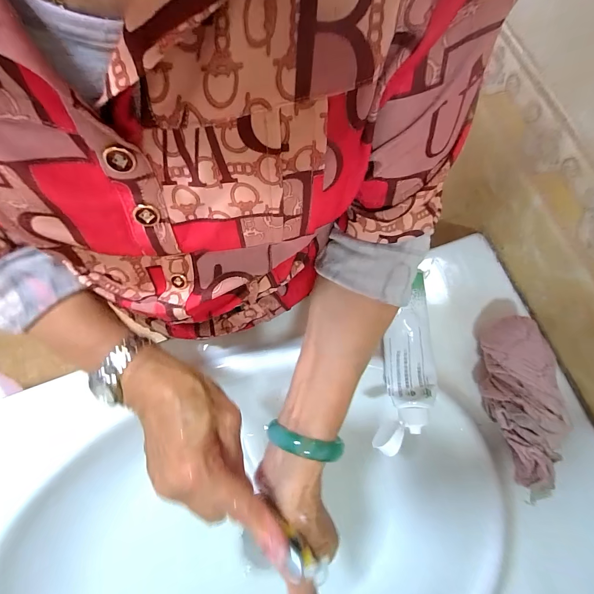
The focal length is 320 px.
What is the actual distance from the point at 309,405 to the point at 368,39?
22.6 cm

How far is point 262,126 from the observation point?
5.43 inches

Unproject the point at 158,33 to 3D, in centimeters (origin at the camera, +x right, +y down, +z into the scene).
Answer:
(-4.4, -8.3, 10.1)

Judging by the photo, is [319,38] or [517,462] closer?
[319,38]

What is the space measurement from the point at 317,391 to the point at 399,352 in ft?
0.445

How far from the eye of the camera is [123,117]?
0.426ft

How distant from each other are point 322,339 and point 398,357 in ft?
0.422

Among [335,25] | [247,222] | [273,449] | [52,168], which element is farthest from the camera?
[273,449]

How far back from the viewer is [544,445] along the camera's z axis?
303mm

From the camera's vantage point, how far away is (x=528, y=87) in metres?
0.291

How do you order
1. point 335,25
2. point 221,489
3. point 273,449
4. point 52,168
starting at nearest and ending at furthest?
point 335,25
point 52,168
point 221,489
point 273,449

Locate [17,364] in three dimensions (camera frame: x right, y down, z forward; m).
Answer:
(-0.995, 0.239, 1.140)

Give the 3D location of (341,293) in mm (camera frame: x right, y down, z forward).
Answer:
(36, -3, 256)

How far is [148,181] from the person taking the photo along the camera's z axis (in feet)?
0.502

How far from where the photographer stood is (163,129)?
0.136m

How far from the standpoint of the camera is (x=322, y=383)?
0.253 meters

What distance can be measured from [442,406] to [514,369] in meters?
0.083

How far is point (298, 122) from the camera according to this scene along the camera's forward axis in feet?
0.454

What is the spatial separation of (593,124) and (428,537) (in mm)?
426

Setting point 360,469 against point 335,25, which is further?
point 360,469

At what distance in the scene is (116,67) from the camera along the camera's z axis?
0.365ft

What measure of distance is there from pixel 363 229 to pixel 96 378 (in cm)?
22.0

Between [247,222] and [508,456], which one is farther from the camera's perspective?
[508,456]
